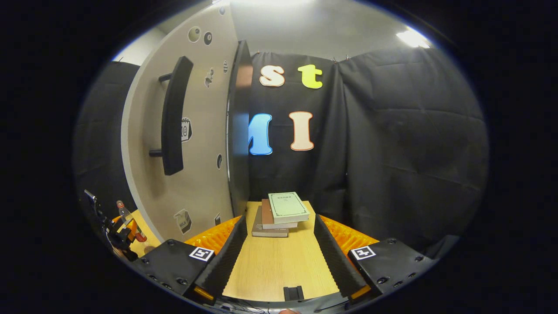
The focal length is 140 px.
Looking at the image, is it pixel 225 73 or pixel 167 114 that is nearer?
pixel 167 114

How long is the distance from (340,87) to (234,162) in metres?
0.926

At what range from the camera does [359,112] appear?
704mm

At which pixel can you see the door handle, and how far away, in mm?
[173, 117], 93 mm

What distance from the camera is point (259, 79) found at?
2.507ft

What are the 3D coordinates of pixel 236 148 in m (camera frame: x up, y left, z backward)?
(0.044, 0.139, -0.433)

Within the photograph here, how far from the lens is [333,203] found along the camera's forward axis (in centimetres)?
88.1

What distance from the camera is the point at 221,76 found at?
0.266 m

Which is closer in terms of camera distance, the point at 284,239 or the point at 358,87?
the point at 284,239

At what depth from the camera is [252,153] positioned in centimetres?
79.7

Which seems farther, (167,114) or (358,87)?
(358,87)

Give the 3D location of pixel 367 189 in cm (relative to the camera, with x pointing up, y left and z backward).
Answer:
(-19.1, -50.7, -66.2)

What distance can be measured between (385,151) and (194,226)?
819 mm

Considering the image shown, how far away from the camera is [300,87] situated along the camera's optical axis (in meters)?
0.809

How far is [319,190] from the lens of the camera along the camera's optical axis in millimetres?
895

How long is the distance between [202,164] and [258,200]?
0.678 m

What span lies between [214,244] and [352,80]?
109.0 centimetres

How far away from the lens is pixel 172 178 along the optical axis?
0.135 m
